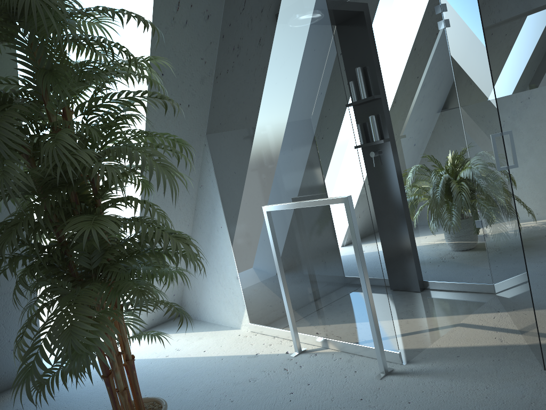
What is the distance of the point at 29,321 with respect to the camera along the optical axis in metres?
1.78

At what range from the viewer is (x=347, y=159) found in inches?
88.8

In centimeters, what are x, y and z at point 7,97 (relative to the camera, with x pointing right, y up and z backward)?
(-90, 36, -160)

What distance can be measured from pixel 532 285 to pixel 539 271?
27cm

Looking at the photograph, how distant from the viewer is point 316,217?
2.50 m

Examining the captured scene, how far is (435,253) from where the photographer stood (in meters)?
3.17

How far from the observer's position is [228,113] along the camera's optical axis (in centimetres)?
288

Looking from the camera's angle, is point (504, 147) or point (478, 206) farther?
point (478, 206)

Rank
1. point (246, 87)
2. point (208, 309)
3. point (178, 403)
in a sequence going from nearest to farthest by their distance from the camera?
point (178, 403) → point (246, 87) → point (208, 309)

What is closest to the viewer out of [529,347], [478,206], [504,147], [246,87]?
[504,147]

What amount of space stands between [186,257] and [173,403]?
1.19 m

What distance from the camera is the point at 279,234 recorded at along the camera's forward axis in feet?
9.08

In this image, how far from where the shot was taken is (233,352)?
2934mm

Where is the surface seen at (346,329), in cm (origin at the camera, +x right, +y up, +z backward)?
(39, -66, -252)

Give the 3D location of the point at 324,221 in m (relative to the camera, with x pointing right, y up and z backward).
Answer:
(0.27, -0.09, -2.47)

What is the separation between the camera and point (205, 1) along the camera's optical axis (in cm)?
261

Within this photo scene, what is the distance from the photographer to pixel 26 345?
6.03 ft

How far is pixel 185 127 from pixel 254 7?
87 cm

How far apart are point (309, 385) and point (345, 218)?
83 cm

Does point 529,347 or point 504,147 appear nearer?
point 504,147

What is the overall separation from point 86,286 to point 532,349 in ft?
6.23

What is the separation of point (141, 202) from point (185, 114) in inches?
54.7

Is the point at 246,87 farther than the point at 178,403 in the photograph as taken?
Yes
